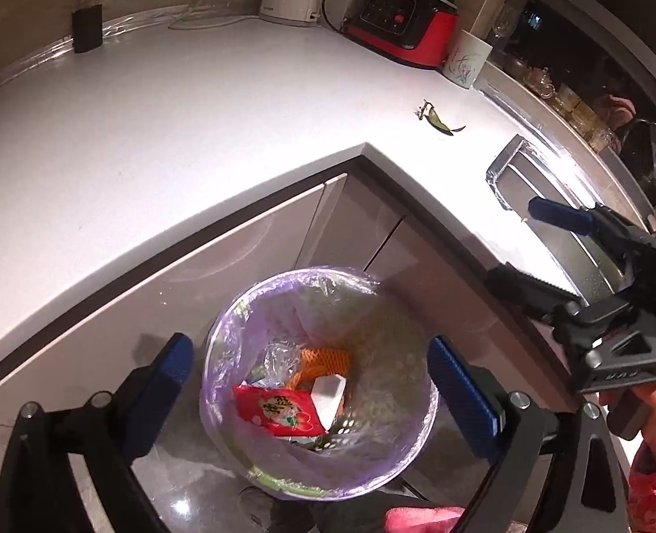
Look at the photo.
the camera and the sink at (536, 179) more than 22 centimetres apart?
yep

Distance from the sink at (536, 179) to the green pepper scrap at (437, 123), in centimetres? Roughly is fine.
38 centimetres

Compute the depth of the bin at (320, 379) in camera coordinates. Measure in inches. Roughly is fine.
17 inches

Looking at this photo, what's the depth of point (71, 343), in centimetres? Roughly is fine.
16 centimetres

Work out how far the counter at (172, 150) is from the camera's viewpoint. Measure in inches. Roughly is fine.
8 inches

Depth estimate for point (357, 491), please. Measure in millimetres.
236 millimetres

